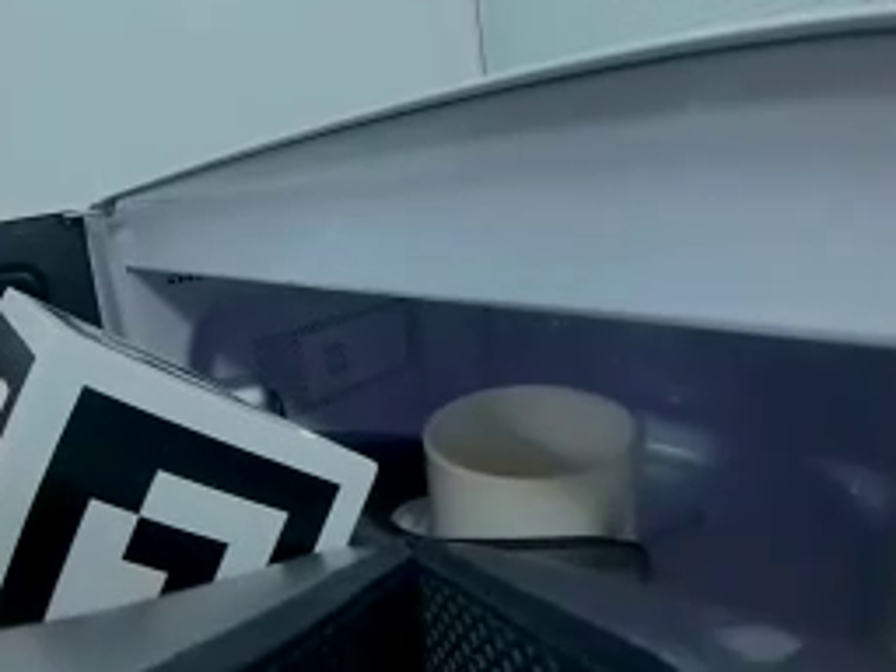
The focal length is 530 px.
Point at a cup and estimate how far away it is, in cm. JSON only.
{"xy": [530, 456], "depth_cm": 22.2}
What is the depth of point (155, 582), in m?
0.078
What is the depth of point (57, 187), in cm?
143.8
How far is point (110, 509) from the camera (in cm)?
7.6
